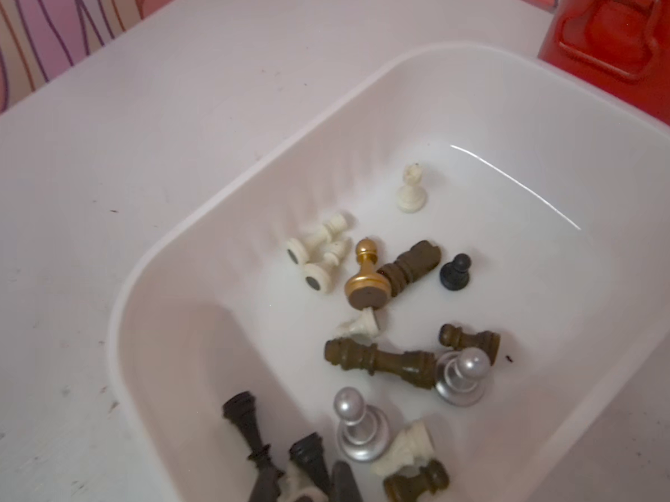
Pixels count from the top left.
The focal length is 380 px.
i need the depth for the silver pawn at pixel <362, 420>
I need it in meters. 0.179 m
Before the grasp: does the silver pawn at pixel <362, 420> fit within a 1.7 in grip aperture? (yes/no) yes
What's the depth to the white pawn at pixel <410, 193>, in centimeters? 24.2 cm
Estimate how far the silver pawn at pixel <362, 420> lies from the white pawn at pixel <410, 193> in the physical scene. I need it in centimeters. 13.5 cm
